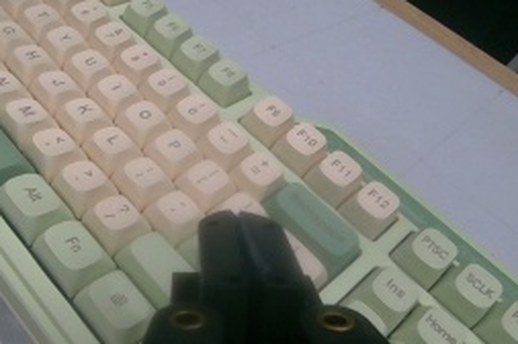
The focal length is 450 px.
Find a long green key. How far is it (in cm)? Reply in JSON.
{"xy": [312, 228], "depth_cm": 16.0}
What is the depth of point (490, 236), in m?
0.237
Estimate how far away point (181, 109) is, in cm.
18.1
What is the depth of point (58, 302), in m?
0.135
